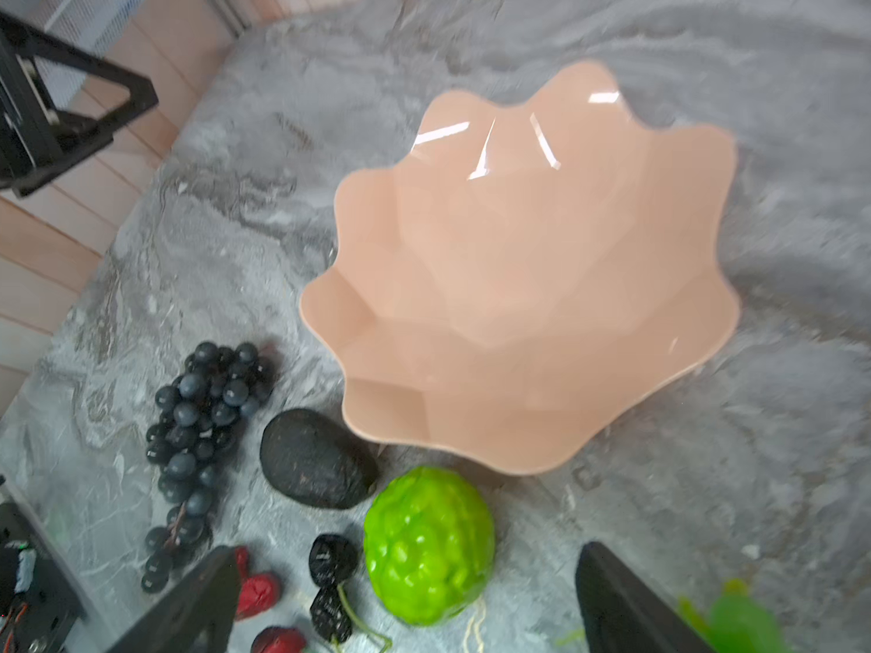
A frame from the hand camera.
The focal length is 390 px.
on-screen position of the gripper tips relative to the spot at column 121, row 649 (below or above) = above
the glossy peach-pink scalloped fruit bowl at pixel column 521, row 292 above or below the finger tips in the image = above
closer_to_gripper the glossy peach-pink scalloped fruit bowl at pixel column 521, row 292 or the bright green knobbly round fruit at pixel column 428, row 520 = bright green knobbly round fruit
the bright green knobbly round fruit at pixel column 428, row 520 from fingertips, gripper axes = right: 1.4 cm, then down: 6.7 cm, then forward: 6.9 cm
